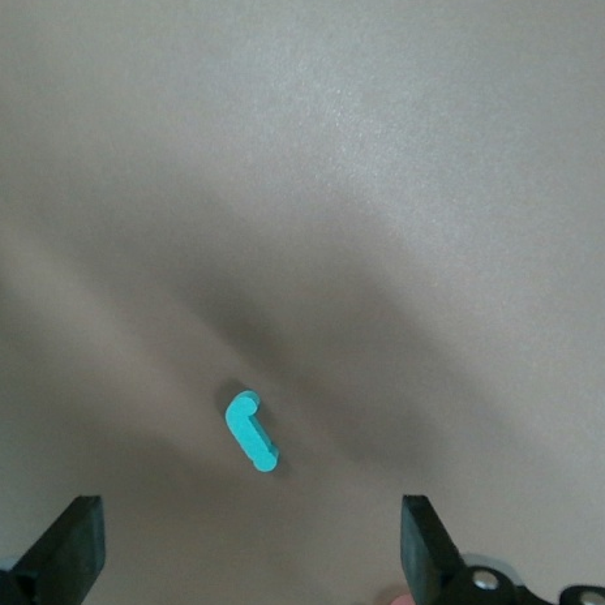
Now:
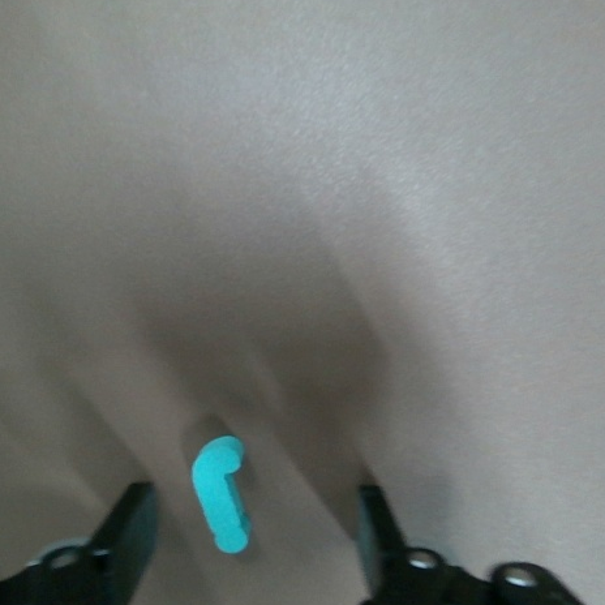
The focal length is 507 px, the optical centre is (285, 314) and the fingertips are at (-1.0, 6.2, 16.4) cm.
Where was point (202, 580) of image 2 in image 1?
[244, 490]
